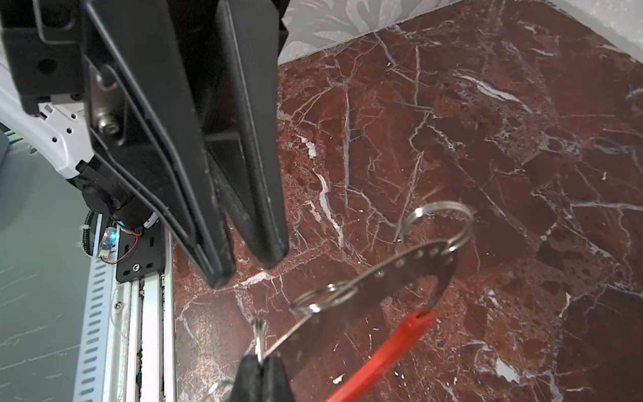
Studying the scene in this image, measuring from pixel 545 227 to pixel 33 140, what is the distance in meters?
0.585

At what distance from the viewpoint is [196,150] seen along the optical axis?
89 mm

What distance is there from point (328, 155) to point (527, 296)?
0.923 feet

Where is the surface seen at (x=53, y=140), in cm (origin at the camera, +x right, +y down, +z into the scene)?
(-30.5, -6.4, 34.2)

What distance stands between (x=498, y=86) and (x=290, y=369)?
573 mm

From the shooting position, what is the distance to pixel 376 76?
0.615 meters

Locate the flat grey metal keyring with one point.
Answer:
(390, 284)

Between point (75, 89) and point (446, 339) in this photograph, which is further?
point (446, 339)

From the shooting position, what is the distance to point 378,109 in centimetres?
57.3

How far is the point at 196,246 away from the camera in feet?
0.315

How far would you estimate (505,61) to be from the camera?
59.6cm

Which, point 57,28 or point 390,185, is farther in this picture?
point 390,185

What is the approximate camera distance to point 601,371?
0.379 m

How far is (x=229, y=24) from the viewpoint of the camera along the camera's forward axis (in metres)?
0.103

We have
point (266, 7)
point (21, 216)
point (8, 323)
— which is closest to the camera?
point (266, 7)

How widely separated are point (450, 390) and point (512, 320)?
0.308ft

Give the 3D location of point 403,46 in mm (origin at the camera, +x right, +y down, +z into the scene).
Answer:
(141, -262, 645)

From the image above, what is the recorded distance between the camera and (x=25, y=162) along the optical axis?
0.597m
